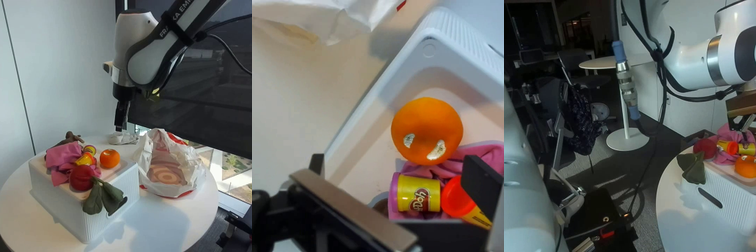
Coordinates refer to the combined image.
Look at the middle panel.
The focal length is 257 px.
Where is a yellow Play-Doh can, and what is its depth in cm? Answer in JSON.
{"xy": [419, 193], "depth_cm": 30.1}
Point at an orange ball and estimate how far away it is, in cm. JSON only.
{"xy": [427, 129], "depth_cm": 26.3}
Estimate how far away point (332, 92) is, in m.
0.520
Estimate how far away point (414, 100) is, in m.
0.283
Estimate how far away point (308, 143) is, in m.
0.605
